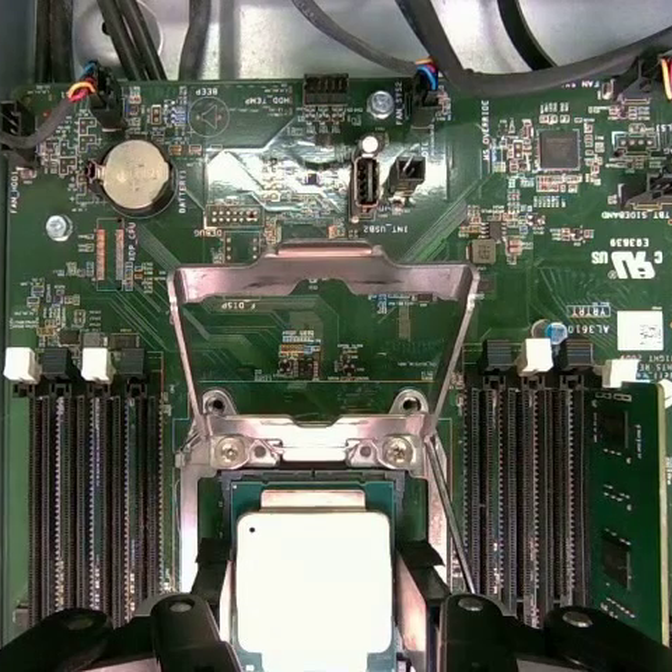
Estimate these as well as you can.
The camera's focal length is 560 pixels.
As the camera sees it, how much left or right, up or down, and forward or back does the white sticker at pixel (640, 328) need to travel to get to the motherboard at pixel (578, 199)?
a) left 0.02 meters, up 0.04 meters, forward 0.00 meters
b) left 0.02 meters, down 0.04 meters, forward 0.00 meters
a
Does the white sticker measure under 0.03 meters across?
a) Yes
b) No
a
